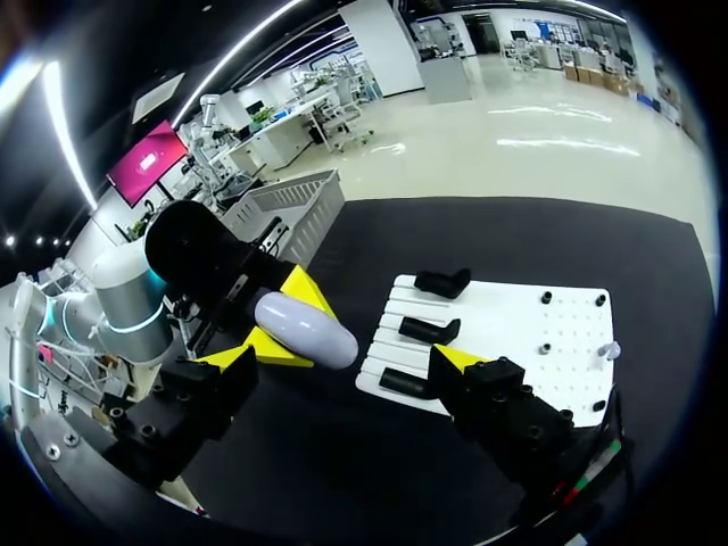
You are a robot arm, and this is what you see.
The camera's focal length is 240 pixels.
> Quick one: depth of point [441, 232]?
343 millimetres.
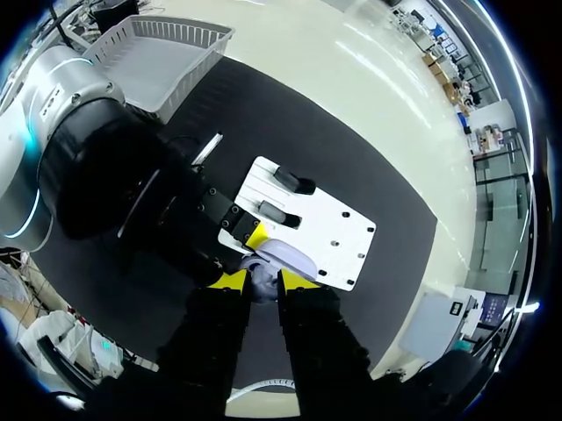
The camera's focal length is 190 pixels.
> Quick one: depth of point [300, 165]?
329 millimetres.
